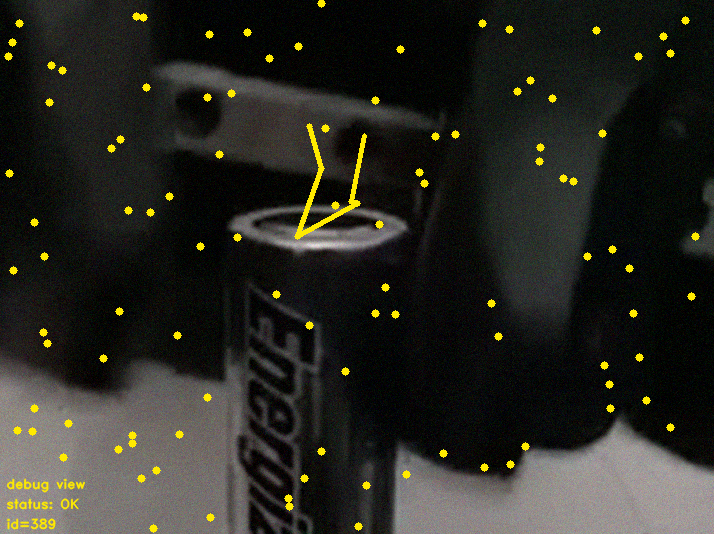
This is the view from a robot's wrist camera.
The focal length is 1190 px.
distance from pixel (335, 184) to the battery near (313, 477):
0.057 m
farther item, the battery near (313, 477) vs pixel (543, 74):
Pixel (543, 74)
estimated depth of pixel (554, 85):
0.119 m
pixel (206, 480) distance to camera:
0.480 m
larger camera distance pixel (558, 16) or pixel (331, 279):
Pixel (558, 16)
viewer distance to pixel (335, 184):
0.143 m
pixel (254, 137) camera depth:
0.141 m
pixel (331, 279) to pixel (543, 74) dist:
0.040 m
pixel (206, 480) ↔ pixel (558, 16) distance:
0.385 m
